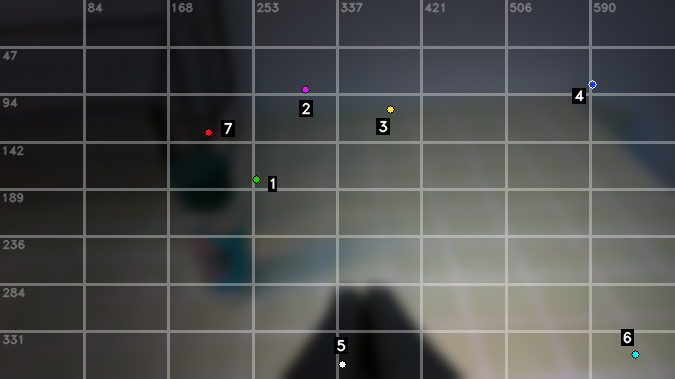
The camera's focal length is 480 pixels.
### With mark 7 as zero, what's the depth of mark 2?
4.5 inches

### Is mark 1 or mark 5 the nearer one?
Mark 5

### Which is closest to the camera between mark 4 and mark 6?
Mark 6

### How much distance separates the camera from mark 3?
22.7 inches

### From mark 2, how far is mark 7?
6.1 inches

